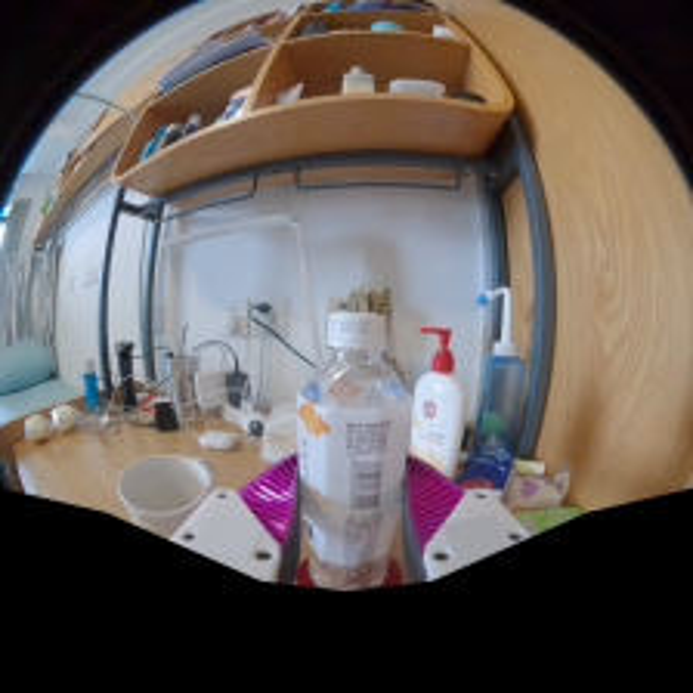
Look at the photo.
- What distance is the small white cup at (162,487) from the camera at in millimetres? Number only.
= 175
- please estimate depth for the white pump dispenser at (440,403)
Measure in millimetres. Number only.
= 289
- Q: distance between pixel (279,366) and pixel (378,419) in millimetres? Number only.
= 491
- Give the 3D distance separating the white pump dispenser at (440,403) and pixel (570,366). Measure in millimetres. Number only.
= 182
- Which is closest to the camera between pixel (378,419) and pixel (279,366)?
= pixel (378,419)
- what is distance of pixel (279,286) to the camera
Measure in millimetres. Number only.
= 550
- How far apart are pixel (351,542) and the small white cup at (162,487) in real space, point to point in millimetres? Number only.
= 188
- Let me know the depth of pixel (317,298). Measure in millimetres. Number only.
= 541
